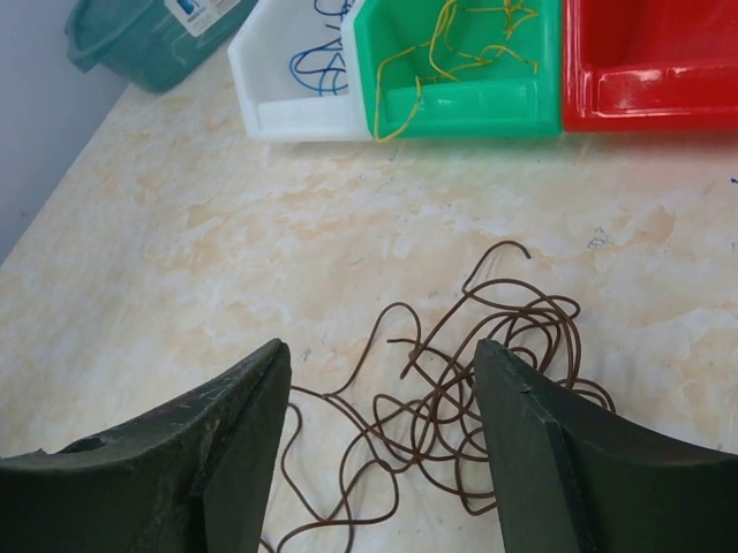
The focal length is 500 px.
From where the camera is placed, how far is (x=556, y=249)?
24.3cm

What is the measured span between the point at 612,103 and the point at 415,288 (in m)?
0.134

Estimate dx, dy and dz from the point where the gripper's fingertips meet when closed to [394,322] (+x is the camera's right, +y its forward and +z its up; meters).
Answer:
(0.010, 0.126, -0.004)

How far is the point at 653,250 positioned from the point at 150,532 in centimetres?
22.3

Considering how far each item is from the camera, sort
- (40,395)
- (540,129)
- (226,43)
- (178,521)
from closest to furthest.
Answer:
(178,521), (540,129), (40,395), (226,43)

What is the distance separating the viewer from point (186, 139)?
515 mm

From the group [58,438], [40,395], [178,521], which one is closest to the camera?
[178,521]

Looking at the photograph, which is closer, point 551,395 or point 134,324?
point 551,395

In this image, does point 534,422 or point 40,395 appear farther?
point 40,395

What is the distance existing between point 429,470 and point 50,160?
66.9 cm

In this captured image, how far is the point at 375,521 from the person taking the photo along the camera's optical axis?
0.227 meters

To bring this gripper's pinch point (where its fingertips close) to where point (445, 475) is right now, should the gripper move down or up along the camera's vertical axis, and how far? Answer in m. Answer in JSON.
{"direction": "down", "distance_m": 0.067}

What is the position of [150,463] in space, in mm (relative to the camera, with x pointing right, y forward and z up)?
(-28, 65, -24)

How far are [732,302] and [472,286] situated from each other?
0.377 feet

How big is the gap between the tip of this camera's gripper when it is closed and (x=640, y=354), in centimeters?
12.0

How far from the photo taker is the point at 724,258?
0.200 m

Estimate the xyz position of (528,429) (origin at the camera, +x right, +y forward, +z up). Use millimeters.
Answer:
(30, 92, -29)

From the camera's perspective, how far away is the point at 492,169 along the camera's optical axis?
28.8cm

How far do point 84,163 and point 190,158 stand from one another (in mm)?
228

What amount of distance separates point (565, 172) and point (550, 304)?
0.257ft

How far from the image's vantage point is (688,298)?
0.657 ft

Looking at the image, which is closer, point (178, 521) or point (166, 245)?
point (178, 521)

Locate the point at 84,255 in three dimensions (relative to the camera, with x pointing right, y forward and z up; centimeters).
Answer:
(-28.4, 51.3, 2.1)

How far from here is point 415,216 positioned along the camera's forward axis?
30.4 centimetres

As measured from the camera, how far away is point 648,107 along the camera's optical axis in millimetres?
212

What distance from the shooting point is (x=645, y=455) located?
62 millimetres

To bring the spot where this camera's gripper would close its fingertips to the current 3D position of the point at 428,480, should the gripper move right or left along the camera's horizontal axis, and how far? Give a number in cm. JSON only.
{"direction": "right", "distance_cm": 2.2}
